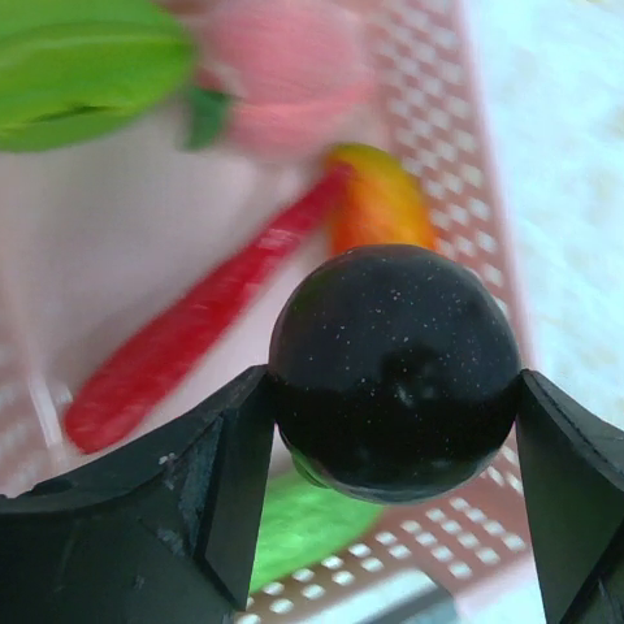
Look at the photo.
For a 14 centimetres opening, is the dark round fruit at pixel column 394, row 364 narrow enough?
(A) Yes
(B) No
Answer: (A) Yes
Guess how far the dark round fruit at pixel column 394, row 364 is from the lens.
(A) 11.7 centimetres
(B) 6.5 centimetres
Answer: (A) 11.7 centimetres
